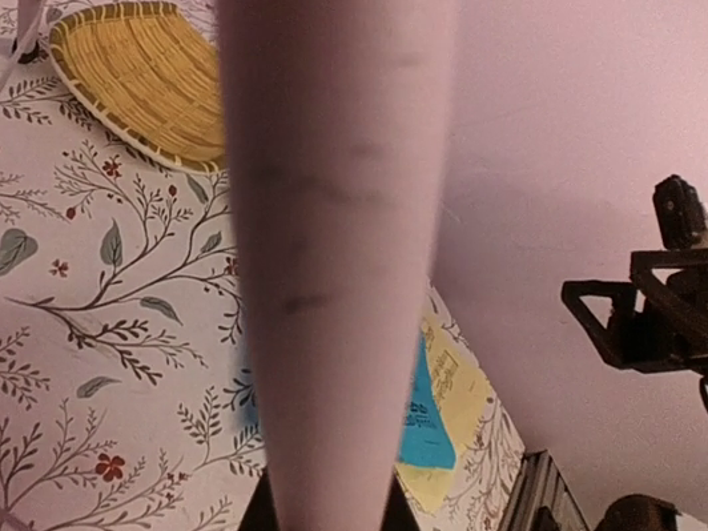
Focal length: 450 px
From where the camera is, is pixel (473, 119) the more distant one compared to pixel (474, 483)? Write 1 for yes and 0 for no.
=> 1
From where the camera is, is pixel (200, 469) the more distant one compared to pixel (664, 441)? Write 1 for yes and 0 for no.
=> 0
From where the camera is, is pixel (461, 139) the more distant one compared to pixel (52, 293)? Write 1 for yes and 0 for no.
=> 1
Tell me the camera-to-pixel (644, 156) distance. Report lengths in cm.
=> Somewhere near 46.6 cm.
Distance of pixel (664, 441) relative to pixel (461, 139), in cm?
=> Just about 50.4 cm.
